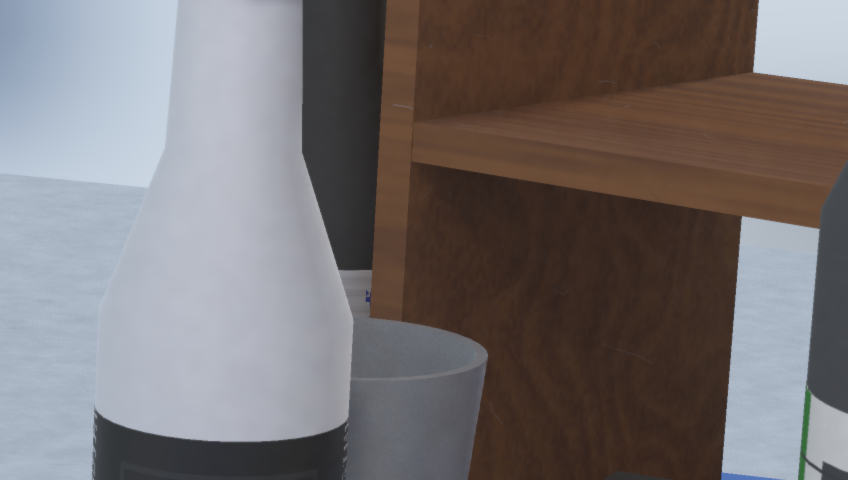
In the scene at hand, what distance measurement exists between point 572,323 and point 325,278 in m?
0.268

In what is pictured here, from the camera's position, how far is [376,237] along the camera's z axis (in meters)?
0.826

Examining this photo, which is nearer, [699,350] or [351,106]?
[351,106]

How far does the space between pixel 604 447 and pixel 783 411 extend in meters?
3.141

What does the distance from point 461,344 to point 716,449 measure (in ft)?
0.878

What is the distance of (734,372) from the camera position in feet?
13.997

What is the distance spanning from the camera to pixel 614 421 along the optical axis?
36.94 inches

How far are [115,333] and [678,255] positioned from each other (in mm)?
351

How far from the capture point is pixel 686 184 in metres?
0.764

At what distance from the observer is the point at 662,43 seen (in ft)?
3.039

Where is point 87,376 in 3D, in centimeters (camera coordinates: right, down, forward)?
(-48.0, 19.5, 400.7)

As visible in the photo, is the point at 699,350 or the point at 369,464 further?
the point at 699,350

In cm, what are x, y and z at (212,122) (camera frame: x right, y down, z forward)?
(-4.8, -2.7, 63.8)

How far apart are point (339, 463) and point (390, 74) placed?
0.615ft

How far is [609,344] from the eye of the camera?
0.928 metres

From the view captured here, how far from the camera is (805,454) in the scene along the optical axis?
1.856ft

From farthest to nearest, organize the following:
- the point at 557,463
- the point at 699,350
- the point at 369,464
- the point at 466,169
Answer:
the point at 699,350 → the point at 557,463 → the point at 466,169 → the point at 369,464

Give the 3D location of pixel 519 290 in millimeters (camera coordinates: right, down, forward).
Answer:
(30, 16, 876)

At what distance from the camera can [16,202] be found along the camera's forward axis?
5.340 m

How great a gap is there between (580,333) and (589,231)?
0.034 meters

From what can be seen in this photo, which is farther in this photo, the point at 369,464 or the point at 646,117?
the point at 646,117

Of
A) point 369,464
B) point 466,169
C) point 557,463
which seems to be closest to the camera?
point 369,464

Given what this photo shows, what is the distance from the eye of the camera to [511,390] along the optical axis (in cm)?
88.1
